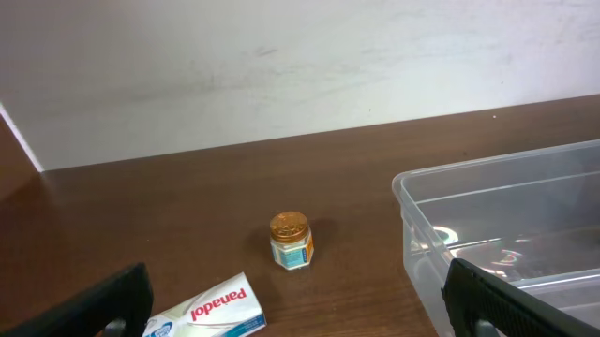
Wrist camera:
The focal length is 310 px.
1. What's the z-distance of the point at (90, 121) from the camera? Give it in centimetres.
61.5 cm
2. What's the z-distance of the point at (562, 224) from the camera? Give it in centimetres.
30.7 cm
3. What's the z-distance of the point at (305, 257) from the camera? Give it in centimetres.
31.8 cm
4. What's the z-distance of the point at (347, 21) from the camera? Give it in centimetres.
54.8 cm
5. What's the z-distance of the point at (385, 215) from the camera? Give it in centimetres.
38.0 cm
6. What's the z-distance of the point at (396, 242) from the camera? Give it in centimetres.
33.7 cm
